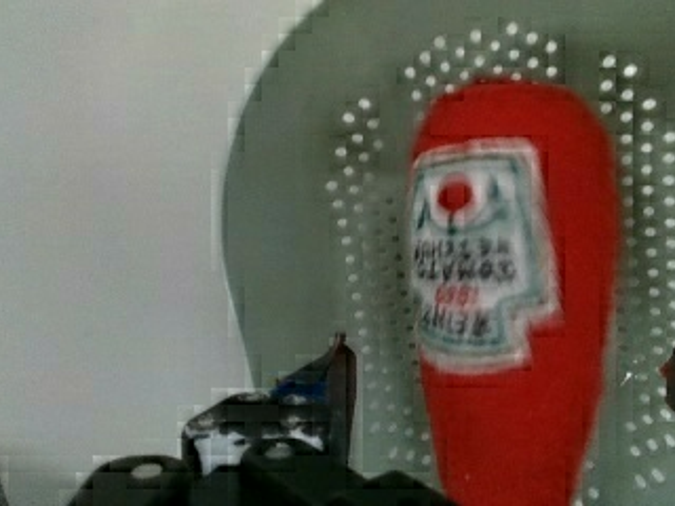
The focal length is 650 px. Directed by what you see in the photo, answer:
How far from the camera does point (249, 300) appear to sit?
240 mm

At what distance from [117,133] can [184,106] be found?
0.026m

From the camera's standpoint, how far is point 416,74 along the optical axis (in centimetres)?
21.8

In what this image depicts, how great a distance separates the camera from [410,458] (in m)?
0.238

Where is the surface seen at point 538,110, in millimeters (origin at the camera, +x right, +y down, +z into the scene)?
(60, -43, 191)

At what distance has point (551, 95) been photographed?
0.194m

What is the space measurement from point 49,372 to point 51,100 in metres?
0.097

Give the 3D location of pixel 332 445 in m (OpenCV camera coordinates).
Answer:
(-0.001, 0.033, 0.114)

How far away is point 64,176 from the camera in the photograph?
24.0cm

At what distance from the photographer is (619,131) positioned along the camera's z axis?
20.8 centimetres

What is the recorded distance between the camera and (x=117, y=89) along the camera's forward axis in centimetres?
24.0

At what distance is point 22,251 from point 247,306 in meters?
0.081

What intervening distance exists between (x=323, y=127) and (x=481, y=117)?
0.060 metres

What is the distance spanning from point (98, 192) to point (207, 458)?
0.513 ft

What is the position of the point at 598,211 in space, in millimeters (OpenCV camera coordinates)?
(79, -12, 192)

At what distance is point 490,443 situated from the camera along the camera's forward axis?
0.195m

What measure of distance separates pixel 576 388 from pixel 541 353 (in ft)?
0.057

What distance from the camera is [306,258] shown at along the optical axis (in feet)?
0.774
